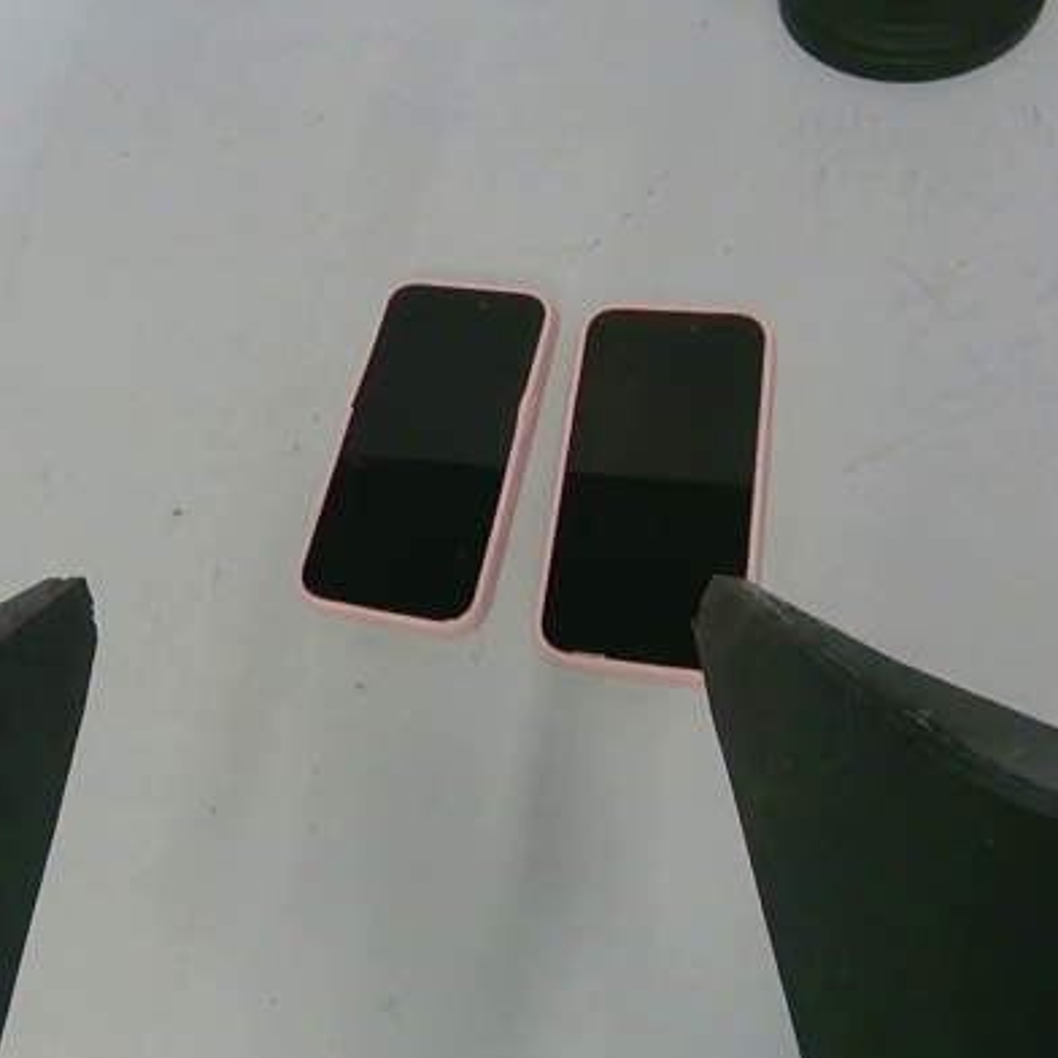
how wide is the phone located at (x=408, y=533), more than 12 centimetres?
No

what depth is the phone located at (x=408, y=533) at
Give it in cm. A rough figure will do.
41

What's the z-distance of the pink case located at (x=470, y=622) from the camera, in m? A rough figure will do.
0.39

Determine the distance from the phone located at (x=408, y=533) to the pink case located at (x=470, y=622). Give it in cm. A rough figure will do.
4

